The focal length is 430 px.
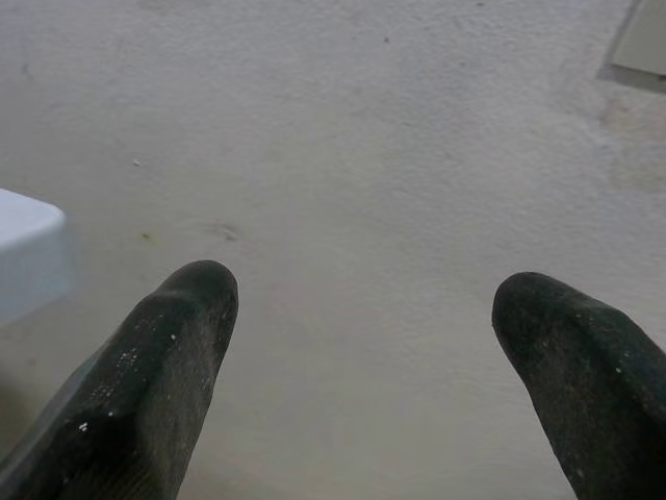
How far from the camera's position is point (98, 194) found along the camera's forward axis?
0.332m

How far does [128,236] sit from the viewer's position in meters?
0.343

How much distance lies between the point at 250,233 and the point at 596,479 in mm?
268

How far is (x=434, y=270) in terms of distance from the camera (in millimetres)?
278

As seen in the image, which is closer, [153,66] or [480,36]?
[480,36]

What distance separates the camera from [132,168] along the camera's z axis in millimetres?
313

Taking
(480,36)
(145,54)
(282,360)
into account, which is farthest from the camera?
(282,360)

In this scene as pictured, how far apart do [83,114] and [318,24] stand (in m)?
0.189

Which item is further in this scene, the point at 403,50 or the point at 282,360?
the point at 282,360

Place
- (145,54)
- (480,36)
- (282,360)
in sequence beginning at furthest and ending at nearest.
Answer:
(282,360) → (145,54) → (480,36)

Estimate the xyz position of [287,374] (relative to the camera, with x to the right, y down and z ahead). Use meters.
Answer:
(-0.040, 0.105, 0.357)

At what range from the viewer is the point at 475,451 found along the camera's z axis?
332mm

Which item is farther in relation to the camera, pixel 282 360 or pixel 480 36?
pixel 282 360

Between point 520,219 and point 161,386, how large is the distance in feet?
0.766

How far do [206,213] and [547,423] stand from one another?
0.275 metres

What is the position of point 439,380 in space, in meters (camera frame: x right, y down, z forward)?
(0.077, 0.097, 0.314)

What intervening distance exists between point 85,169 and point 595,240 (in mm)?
357

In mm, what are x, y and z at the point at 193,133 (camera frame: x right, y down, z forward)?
(-97, -79, 287)

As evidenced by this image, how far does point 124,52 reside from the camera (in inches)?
10.84

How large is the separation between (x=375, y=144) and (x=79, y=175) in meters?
0.236

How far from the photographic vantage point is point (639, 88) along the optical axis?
20.5cm

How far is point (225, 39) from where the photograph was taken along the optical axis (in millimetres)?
253

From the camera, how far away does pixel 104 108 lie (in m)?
0.298
